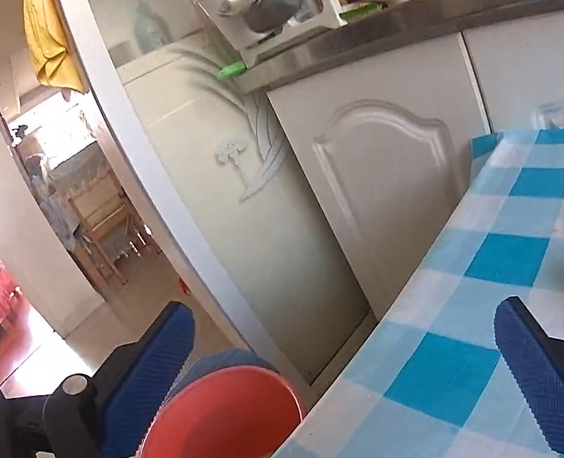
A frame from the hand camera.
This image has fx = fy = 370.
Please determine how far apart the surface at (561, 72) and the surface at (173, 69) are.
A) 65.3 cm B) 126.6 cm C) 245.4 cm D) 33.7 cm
A
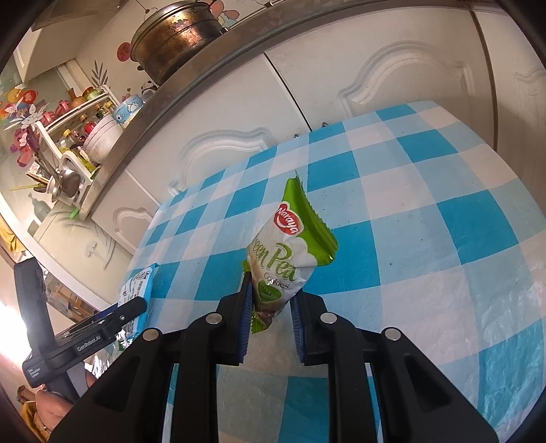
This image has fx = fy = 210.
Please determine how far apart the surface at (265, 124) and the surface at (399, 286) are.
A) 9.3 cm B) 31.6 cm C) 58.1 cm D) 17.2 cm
B
